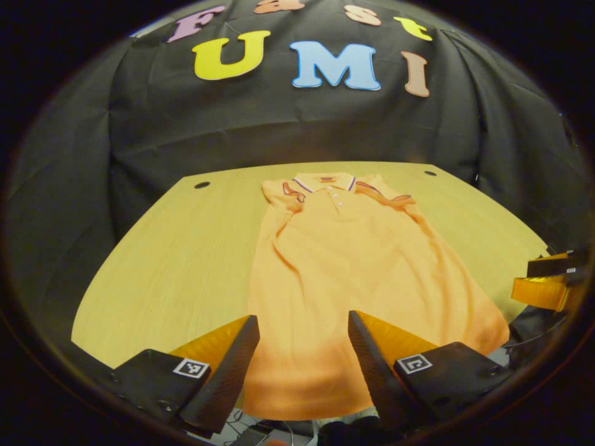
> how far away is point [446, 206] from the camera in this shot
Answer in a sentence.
I'd say 0.422 m.
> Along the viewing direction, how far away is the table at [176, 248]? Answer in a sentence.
The depth is 0.330 m.
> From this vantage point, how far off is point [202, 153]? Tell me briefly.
Somewhere near 0.744 m.
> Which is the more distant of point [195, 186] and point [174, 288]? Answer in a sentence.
Point [195, 186] is the farther one.
